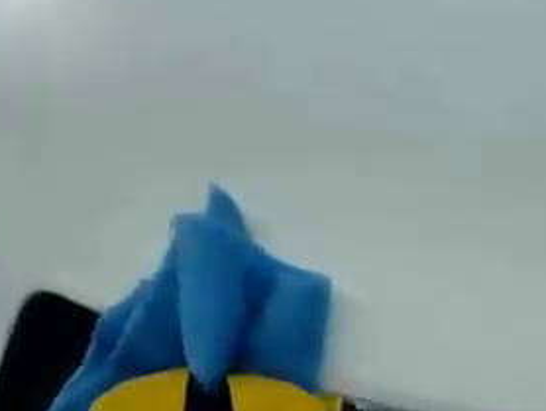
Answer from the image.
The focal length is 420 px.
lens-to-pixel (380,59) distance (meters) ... 0.168
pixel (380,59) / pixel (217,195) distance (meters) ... 0.093
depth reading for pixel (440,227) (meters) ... 0.137
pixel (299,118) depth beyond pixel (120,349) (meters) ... 0.052
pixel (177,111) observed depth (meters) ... 0.180
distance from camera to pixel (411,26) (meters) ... 0.171
